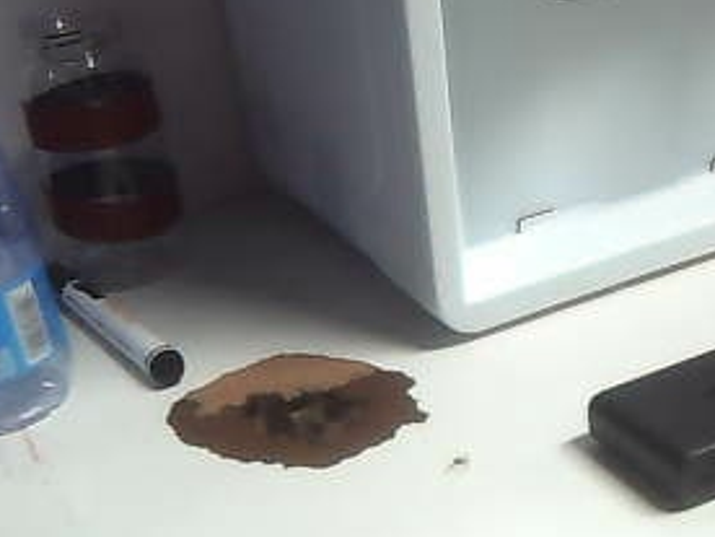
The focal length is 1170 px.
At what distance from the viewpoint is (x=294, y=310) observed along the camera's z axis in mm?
547

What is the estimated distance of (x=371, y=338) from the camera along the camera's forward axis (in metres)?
0.510

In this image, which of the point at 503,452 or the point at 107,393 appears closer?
the point at 503,452

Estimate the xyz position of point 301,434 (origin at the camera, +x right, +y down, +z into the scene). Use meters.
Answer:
(-0.021, 0.064, 0.446)

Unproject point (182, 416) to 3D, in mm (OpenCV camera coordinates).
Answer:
(-71, 60, 474)

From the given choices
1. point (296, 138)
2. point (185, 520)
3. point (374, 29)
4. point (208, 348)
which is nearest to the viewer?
point (185, 520)

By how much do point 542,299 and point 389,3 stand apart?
5.42 inches

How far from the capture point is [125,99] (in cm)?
57.7

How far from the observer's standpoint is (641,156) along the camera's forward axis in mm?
547

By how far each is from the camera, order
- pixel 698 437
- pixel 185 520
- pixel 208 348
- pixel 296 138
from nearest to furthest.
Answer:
pixel 698 437, pixel 185 520, pixel 208 348, pixel 296 138

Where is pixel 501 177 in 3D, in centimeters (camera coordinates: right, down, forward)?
(6.3, -3.9, 52.2)

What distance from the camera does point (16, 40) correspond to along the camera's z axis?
0.617m

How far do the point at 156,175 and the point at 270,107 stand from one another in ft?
0.247

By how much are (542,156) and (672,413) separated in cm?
17.2

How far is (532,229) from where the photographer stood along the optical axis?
0.536 m

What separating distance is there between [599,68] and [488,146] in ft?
0.187

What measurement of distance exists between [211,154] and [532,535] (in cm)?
36.7

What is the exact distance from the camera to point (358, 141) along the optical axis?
521mm

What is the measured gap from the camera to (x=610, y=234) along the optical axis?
1.715ft

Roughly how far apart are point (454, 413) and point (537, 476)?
0.054 metres

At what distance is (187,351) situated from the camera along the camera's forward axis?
20.76 inches
